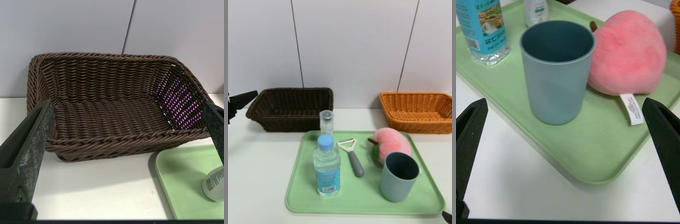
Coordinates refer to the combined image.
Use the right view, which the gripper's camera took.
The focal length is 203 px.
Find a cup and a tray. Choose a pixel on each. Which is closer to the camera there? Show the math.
Cup: at (556, 71), depth ≈ 17.6 cm
Tray: at (610, 149), depth ≈ 23.7 cm
Comparison: 17.6 < 23.7
Closer to the camera: cup
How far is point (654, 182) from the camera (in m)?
0.215
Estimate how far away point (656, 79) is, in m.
0.255
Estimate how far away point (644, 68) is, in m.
0.240
